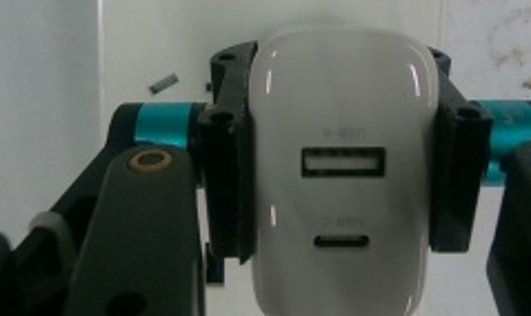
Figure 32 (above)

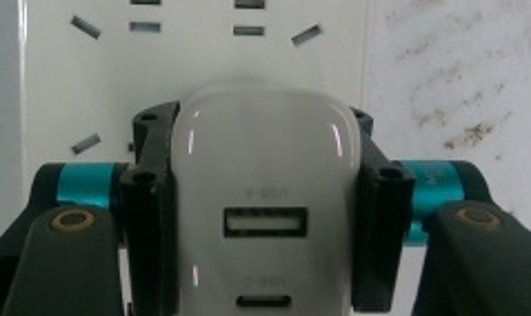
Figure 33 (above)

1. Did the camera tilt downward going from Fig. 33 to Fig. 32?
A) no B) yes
B
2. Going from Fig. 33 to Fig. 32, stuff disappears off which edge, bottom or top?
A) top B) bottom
A
